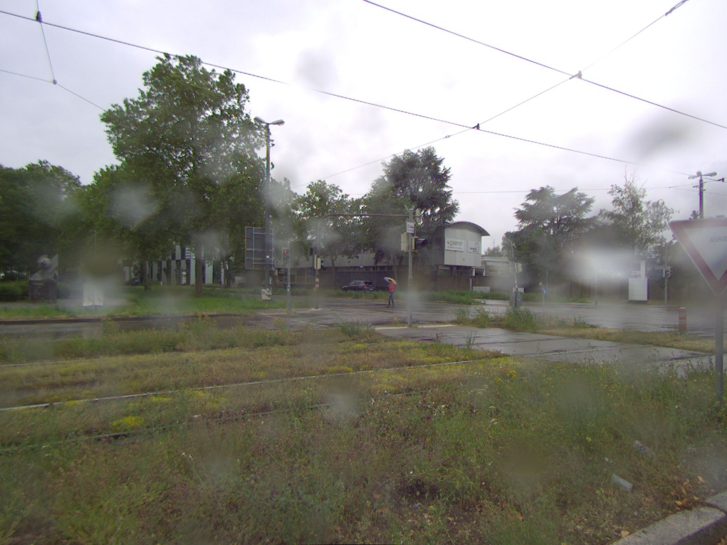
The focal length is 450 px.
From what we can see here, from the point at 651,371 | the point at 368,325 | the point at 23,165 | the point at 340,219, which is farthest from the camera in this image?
the point at 23,165

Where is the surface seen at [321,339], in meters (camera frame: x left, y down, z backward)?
(1.01, 1.55, -10.71)

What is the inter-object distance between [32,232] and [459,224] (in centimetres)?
4972

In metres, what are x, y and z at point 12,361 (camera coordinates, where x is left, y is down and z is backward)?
(5.88, 1.43, -7.37)

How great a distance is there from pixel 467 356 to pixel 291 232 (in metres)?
60.3

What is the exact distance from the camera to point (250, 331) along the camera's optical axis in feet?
34.9

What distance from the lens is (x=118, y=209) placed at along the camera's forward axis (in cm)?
3220

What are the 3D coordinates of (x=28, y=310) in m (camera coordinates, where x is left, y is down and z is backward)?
(10.94, 1.19, -14.41)

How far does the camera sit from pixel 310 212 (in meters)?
56.8

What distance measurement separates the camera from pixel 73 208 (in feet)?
155

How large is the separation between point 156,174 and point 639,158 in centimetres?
3794

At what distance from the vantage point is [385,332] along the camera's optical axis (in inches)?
473

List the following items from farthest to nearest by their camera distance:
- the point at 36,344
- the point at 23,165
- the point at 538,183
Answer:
the point at 538,183
the point at 23,165
the point at 36,344

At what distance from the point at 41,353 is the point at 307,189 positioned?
5115 cm

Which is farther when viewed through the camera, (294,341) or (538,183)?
(538,183)

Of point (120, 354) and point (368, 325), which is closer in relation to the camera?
point (120, 354)

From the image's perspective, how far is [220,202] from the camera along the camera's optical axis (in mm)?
31325

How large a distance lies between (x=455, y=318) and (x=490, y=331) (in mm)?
3285

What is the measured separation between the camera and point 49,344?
8290 millimetres

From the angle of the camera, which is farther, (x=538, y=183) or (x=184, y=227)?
(x=538, y=183)

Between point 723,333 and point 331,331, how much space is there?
1139 centimetres

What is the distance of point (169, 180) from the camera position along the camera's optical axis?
123 ft

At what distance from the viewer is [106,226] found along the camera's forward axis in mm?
37191
